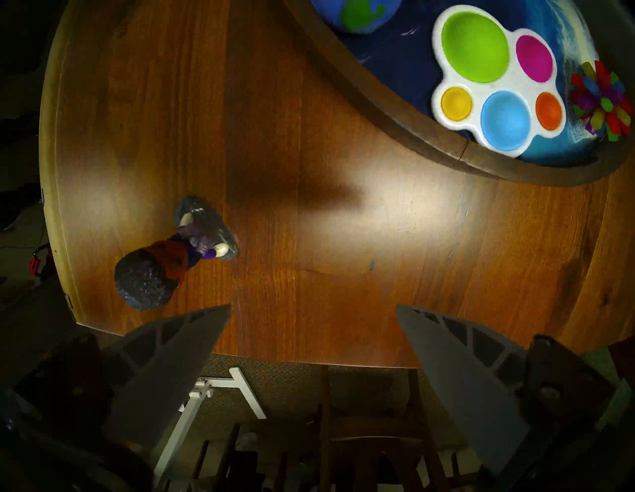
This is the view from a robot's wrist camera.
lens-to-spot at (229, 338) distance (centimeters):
27.3
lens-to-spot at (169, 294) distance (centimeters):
14.6
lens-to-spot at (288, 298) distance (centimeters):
25.0
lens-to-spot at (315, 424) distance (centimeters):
135.9
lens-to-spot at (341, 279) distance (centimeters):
23.9
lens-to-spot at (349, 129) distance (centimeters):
19.4
